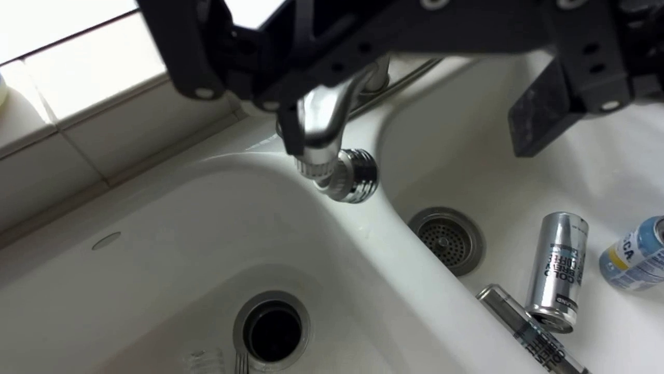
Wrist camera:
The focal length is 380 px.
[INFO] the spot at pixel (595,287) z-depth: 37.7 centimeters
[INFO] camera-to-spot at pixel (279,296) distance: 35.0 centimeters
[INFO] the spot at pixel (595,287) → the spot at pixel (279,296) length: 31.0 centimeters
